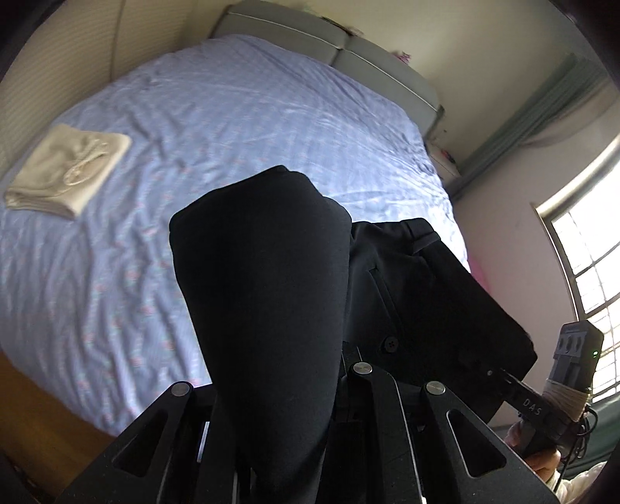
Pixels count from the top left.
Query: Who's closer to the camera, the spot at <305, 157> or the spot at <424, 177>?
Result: the spot at <305, 157>
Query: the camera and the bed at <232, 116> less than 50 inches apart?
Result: yes
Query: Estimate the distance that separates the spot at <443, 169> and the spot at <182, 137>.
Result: 83 inches
